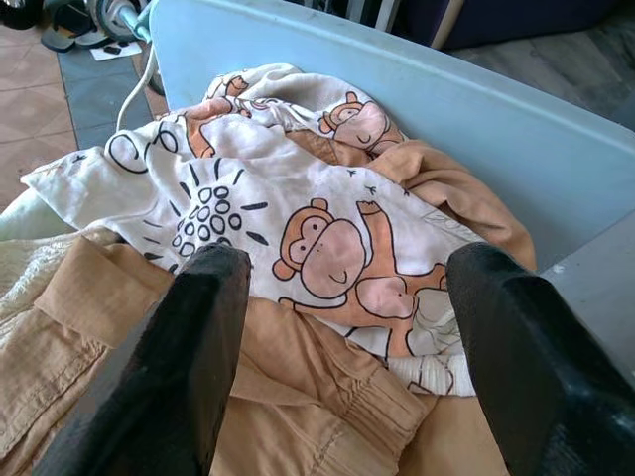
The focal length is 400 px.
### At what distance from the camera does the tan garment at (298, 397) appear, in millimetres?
161 millimetres.

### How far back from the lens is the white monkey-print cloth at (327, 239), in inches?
7.7 inches.

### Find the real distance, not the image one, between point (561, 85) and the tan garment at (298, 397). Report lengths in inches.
52.1 inches.

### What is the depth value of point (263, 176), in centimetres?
21.2 centimetres.

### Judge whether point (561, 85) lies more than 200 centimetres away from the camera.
No.

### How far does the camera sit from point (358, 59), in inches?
10.7 inches.

